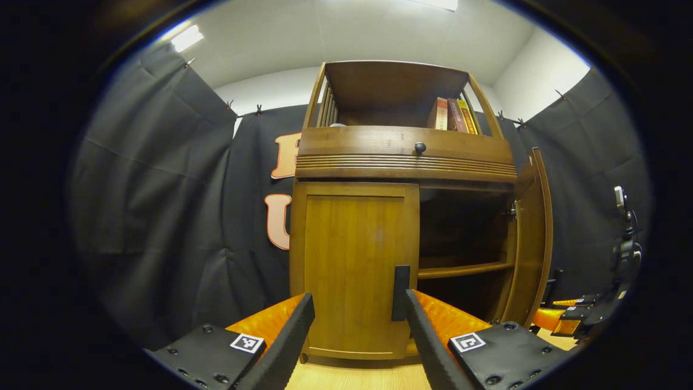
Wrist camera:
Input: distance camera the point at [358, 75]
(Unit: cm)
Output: 67 cm.
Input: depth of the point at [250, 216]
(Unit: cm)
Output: 103 cm.
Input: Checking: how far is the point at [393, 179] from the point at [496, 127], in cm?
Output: 39 cm.
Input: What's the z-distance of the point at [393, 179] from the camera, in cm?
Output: 42 cm.
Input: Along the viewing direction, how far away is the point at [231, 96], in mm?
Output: 1928 mm.
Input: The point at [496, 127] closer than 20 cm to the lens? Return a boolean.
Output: False
